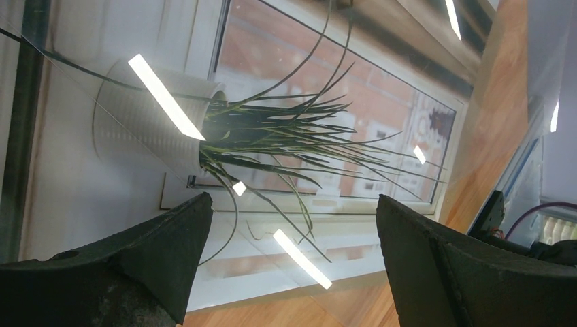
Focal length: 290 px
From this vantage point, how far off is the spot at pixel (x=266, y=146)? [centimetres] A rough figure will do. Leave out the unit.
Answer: 17
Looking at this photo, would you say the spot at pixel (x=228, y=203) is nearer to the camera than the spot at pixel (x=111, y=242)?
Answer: no
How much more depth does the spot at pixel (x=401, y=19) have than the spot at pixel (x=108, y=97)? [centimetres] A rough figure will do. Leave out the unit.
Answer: 10
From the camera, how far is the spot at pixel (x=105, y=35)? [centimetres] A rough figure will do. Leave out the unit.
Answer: 11
